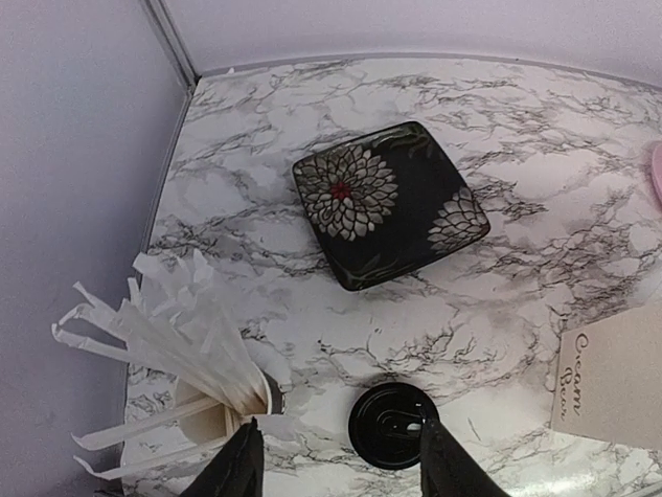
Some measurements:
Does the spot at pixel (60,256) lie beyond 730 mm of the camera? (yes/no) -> no
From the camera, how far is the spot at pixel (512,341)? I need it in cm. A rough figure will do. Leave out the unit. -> 35
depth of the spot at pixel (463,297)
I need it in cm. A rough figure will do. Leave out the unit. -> 38
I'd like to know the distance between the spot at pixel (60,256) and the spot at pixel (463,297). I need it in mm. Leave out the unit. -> 479
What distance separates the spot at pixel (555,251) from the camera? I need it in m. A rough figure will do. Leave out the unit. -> 0.38
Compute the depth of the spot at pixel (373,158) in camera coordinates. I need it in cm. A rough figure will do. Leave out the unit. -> 45
